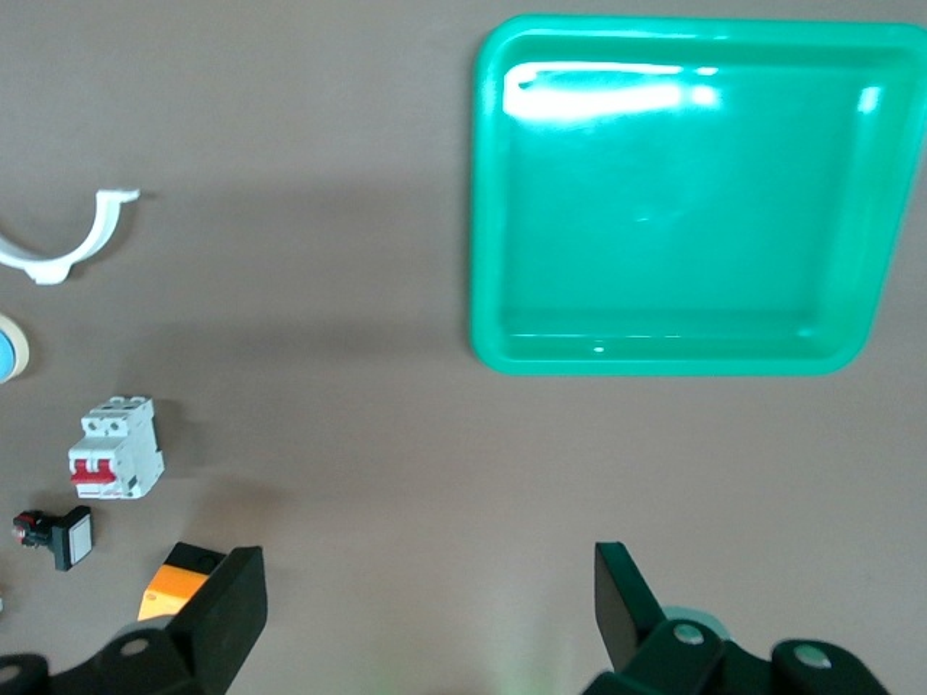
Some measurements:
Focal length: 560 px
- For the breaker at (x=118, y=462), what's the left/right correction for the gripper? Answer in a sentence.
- I'd say 264 mm to the left.
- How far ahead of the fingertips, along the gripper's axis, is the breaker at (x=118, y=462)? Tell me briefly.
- Approx. 275 mm.
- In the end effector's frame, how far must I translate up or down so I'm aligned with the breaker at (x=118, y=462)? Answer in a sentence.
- It's 62 mm down.
